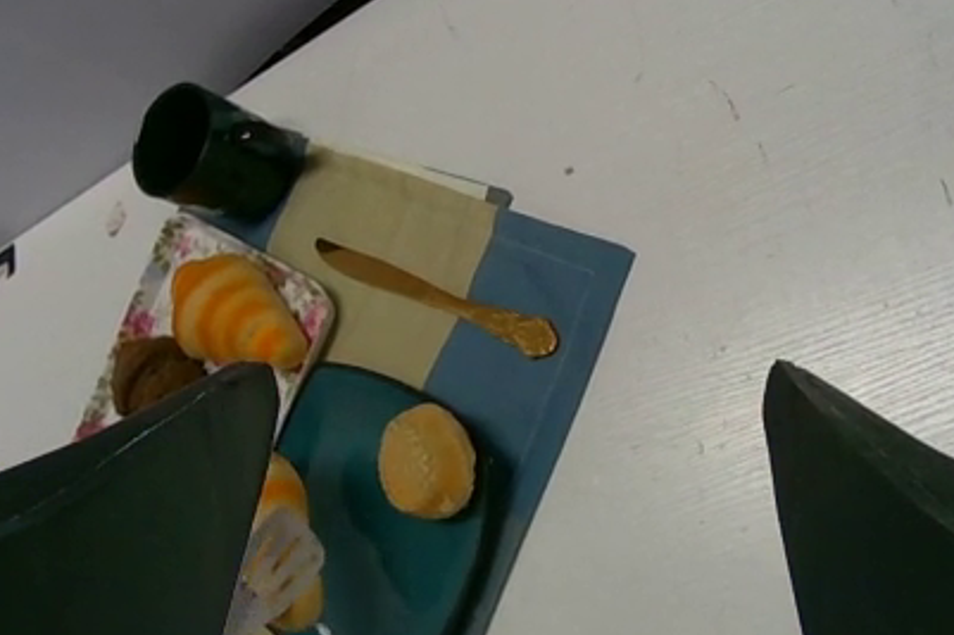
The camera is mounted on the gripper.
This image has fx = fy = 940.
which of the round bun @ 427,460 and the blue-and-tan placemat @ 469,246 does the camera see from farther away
Depth comparison of the round bun @ 427,460 and the blue-and-tan placemat @ 469,246: the farther is the blue-and-tan placemat.
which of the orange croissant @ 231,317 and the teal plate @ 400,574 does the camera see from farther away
Depth comparison of the orange croissant @ 231,317 and the teal plate @ 400,574: the farther is the orange croissant.
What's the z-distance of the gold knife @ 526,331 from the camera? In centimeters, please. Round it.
The z-distance from the camera to the gold knife @ 526,331 is 59 cm.
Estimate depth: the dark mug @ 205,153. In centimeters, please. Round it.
The range from the camera to the dark mug @ 205,153 is 66 cm.
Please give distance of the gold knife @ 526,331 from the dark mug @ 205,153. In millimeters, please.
The distance of the gold knife @ 526,331 from the dark mug @ 205,153 is about 272 mm.
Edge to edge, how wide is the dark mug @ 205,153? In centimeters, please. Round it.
The width across the dark mug @ 205,153 works out to 8 cm.
